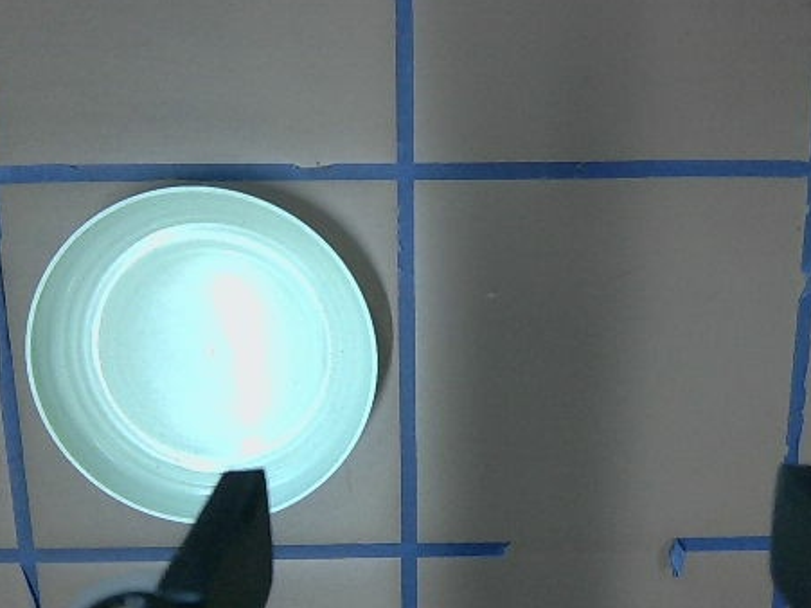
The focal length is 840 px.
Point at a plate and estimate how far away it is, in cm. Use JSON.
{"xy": [202, 344], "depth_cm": 49.7}
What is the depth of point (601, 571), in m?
0.540
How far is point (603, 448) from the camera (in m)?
0.523
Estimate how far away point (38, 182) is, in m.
0.481
